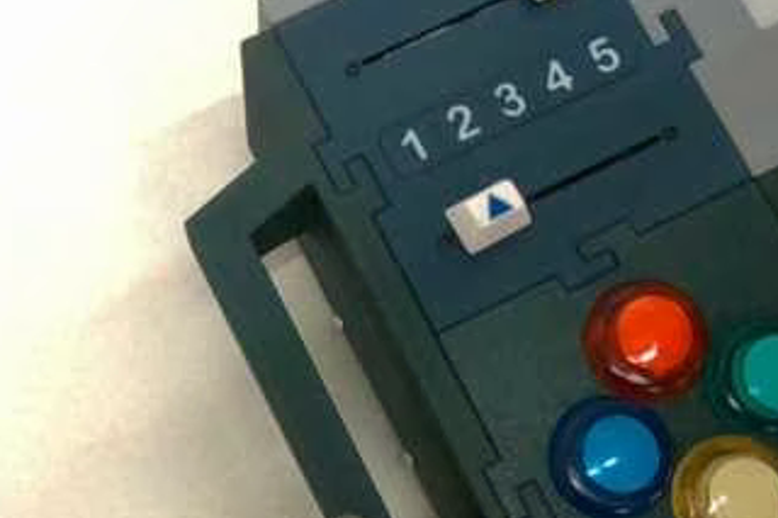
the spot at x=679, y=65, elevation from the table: 86 mm.
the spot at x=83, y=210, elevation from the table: 0 mm.
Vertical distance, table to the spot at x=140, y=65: 0 mm.
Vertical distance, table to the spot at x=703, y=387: 87 mm.
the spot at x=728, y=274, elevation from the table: 87 mm.
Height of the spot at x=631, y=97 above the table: 86 mm.
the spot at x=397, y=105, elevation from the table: 86 mm.
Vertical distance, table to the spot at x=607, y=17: 86 mm.
